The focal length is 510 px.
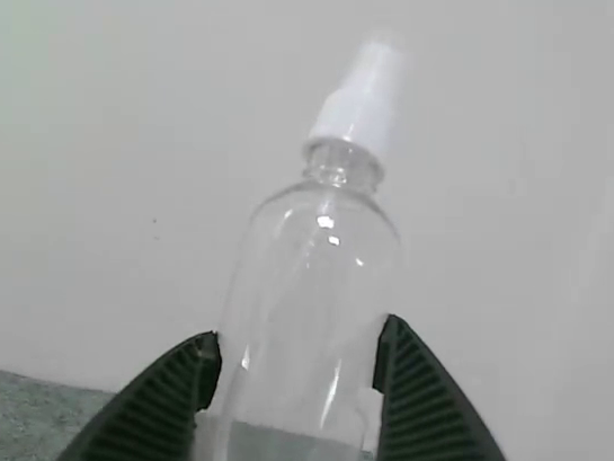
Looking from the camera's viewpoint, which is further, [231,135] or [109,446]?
[231,135]

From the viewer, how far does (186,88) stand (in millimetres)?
346

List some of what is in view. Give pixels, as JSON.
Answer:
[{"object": "bottle", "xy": [312, 299]}]

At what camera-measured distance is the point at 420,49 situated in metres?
0.362

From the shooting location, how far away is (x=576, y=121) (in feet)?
1.267

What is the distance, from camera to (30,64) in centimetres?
32.1

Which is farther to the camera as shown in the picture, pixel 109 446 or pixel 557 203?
pixel 557 203

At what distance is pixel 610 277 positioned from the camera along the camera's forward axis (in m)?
0.405

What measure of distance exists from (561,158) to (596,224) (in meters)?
0.061

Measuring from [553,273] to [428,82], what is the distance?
17.8 centimetres

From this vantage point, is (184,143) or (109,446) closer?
(109,446)

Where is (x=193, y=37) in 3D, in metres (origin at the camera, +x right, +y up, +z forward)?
(-0.076, 0.129, 0.342)

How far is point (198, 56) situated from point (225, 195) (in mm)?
95

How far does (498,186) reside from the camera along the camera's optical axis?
0.382m

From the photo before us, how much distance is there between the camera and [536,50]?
376 millimetres

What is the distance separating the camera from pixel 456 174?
375 mm

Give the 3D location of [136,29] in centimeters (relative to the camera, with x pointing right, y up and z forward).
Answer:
(-11.0, 13.0, 33.3)

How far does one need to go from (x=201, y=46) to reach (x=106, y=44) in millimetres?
59
